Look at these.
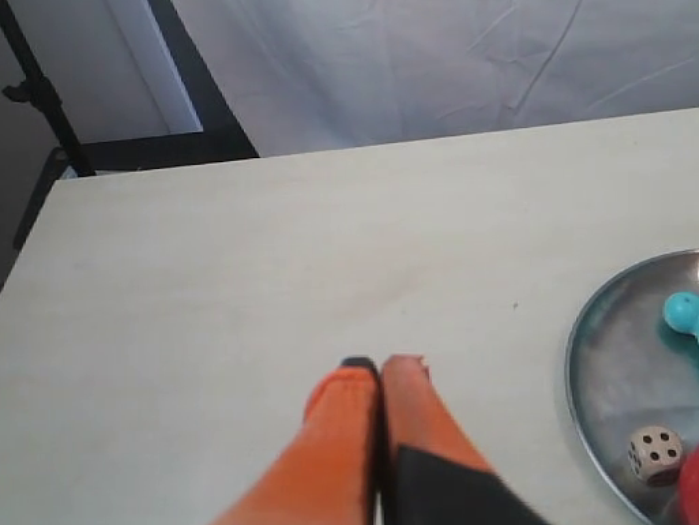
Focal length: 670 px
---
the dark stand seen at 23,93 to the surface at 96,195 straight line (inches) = 7
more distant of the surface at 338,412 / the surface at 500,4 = surface at 500,4
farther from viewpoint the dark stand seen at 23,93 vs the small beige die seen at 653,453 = dark stand
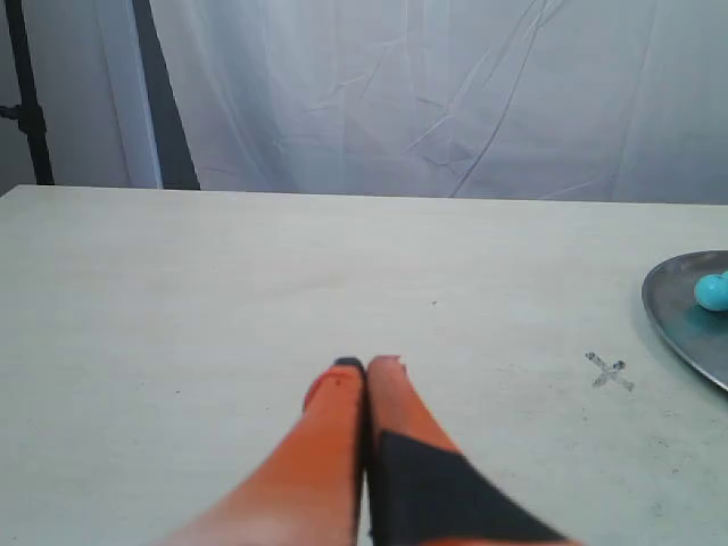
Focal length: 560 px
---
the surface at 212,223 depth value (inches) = 25
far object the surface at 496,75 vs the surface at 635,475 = surface at 496,75
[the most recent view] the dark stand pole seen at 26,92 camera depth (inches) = 30
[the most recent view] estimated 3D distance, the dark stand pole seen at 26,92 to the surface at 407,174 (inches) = 21
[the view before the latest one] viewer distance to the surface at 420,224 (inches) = 26
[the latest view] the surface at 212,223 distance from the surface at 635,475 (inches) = 18
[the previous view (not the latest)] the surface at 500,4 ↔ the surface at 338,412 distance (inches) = 30
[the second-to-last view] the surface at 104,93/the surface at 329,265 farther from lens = surface at 104,93
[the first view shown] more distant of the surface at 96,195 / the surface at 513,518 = surface at 96,195
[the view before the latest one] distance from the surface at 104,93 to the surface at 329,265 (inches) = 28
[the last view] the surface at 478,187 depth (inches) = 33
